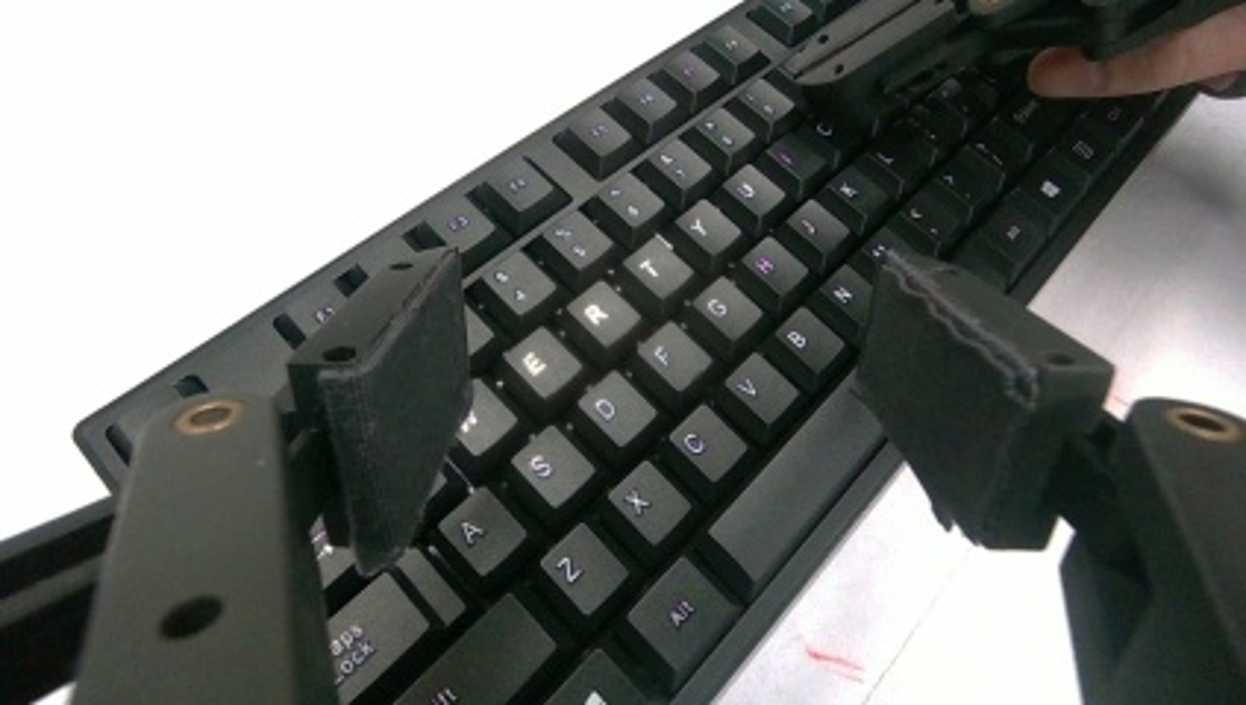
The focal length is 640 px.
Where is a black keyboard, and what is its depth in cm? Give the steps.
Pixel: (671, 233)
Edges: (541, 129), (822, 563)
Size in the image = sqrt((822 - 541)**2 + (563 - 129)**2) = 517 px
True size ~ 13.2 cm
Distance from the camera = focal length * true size / size in the image = 640 * 13.2 / 517 = 16.3 cm
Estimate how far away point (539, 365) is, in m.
0.14
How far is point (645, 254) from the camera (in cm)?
16.1
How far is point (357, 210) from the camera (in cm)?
17.6
